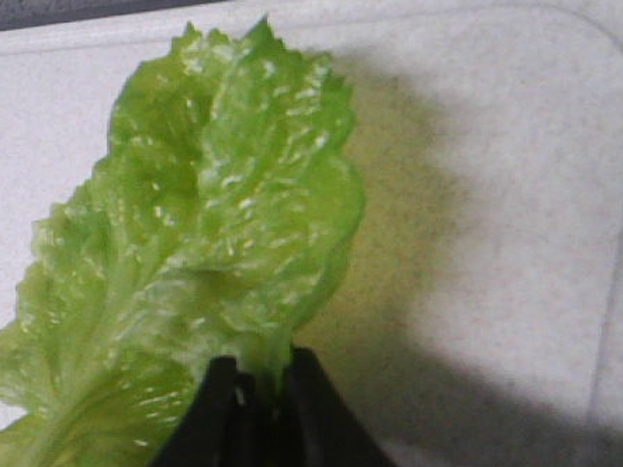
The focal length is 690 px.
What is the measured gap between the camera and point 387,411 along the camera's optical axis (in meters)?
0.129

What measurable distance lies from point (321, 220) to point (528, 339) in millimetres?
40

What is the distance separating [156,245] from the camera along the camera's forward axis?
139 millimetres

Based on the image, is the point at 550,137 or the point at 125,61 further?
the point at 125,61

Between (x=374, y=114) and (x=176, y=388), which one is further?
(x=374, y=114)

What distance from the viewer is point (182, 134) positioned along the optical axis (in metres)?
0.150

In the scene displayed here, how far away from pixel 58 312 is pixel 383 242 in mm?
73

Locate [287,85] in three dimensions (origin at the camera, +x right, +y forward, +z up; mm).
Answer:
(-5, 137, 29)

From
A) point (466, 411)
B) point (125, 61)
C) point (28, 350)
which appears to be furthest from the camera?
point (125, 61)

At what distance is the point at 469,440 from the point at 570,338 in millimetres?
24

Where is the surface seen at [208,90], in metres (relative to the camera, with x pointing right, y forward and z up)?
(-0.023, 0.153, 0.032)

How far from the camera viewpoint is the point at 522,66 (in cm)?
13.6

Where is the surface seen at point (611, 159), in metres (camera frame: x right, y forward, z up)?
(0.050, 0.122, 0.013)

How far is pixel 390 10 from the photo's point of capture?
0.158m

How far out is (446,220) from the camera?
134 mm

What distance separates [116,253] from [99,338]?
0.018 m

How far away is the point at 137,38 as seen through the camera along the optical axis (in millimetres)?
207

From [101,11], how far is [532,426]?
0.184 meters

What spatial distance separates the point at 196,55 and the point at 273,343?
0.244ft

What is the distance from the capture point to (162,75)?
157mm

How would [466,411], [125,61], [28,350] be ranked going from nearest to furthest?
[466,411], [28,350], [125,61]

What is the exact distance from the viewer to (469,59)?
0.144m

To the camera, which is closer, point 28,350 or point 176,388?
point 176,388
